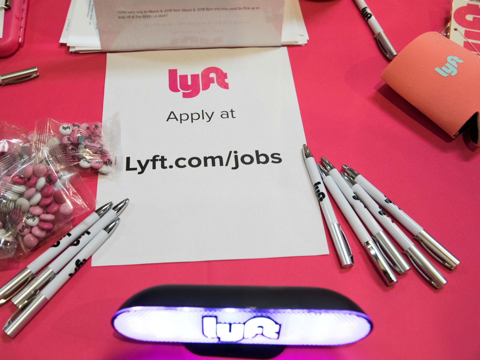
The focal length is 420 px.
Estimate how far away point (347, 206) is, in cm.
41.8
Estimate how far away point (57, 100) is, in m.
0.491
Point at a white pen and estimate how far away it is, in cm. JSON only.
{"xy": [328, 211], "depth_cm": 41.7}
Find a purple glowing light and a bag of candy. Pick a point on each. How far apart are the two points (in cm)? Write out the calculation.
Purple glowing light: pixel (243, 325), depth ≈ 32.1 cm
Bag of candy: pixel (85, 143), depth ≈ 43.9 cm
Difference across the image ≈ 21.9 cm
Depth difference = 43.9 − 32.1 = 11.8 cm
Distance = √(difference across the image² + depth difference²) = √(21.9² + 11.8²) = 24.9 cm
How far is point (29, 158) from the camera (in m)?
0.418
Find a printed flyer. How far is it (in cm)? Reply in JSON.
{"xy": [209, 159], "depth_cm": 45.5}
